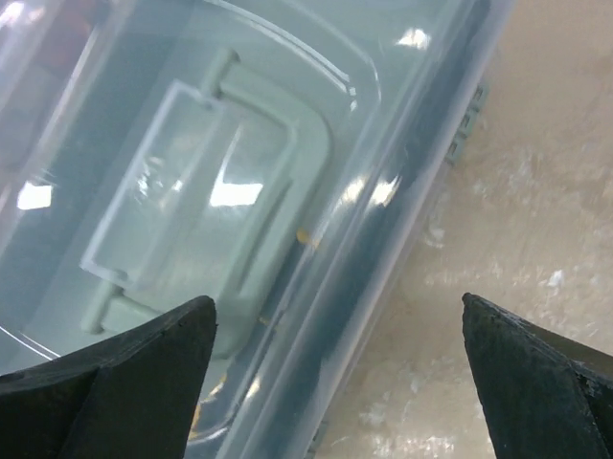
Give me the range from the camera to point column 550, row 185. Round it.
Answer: 34 cm.
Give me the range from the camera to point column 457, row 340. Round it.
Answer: 34 cm.
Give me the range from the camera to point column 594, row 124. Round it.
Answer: 34 cm.
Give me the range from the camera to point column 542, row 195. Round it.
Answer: 34 cm.
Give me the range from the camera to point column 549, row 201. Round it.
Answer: 34 cm.
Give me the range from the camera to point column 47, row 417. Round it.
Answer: 7 cm.
